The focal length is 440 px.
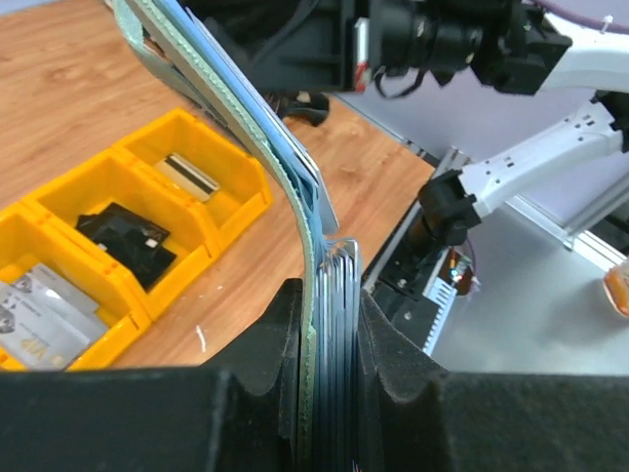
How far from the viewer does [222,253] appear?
1.951 ft

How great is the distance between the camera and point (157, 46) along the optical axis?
4.31 inches

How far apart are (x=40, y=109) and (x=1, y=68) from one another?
0.315 ft

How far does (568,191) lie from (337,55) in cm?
69.1

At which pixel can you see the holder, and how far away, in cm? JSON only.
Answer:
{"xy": [303, 208], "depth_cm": 10.0}

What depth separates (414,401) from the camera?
42 millimetres

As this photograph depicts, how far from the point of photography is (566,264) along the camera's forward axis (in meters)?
0.819

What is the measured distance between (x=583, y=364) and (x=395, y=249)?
1.170 feet

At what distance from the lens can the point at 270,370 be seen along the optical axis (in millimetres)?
78

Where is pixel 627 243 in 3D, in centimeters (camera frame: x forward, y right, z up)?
(222.1, 163.7, -4.0)

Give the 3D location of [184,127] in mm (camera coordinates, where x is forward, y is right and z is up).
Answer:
(628, -181, 151)

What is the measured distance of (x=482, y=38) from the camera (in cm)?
35.6

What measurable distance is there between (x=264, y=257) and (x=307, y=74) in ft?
1.056

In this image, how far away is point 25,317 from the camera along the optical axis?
0.462 metres

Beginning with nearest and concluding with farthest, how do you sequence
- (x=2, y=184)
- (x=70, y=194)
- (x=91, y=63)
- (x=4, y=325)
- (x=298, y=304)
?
(x=298, y=304), (x=4, y=325), (x=70, y=194), (x=2, y=184), (x=91, y=63)

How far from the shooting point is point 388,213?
741 millimetres

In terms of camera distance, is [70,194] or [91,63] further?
[91,63]

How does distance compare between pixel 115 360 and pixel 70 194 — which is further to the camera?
pixel 70 194
